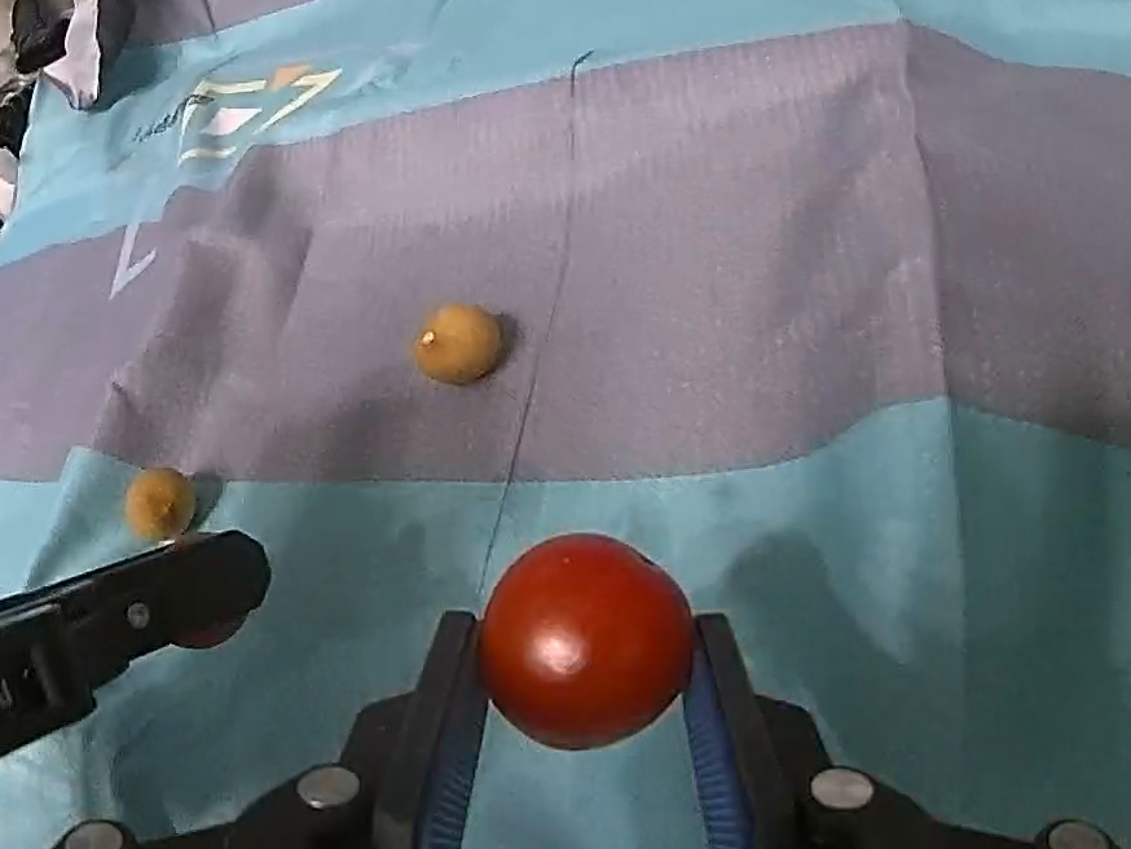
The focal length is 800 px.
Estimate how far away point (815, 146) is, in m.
0.236
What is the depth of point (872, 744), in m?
0.136
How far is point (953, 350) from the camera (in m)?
0.170
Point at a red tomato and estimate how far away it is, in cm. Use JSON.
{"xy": [584, 638], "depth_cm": 10.3}
